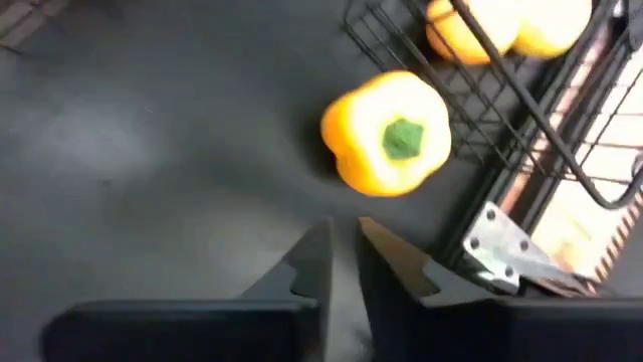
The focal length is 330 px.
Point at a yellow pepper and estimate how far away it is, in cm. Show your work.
Location: (387, 133)
Opposite edges: (337, 165), (444, 104)
Apparent size = √((444 - 337)² + (165 - 104)²) = 123 px
Actual size ≈ 8.3 cm
Depth = focal length × actual size / apparent size = 330 × 8.3 / 123 = 22.3 cm
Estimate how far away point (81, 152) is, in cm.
20.8
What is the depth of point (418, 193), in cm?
29.3
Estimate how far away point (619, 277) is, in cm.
38.9
